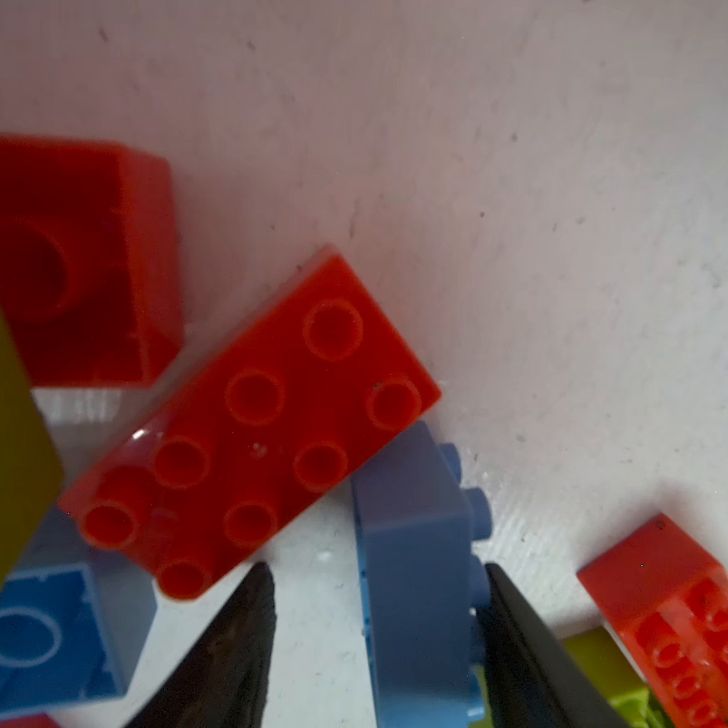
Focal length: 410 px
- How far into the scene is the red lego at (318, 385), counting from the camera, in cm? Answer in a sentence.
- The camera sees the red lego at (318, 385) at a depth of 7 cm.
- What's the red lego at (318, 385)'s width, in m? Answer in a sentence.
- The red lego at (318, 385) has a width of 0.03 m.
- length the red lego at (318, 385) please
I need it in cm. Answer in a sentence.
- Based on the photo, the length of the red lego at (318, 385) is estimated at 6 cm.
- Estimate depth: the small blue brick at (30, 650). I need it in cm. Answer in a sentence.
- Relative to the camera, the small blue brick at (30, 650) sits at a depth of 8 cm.
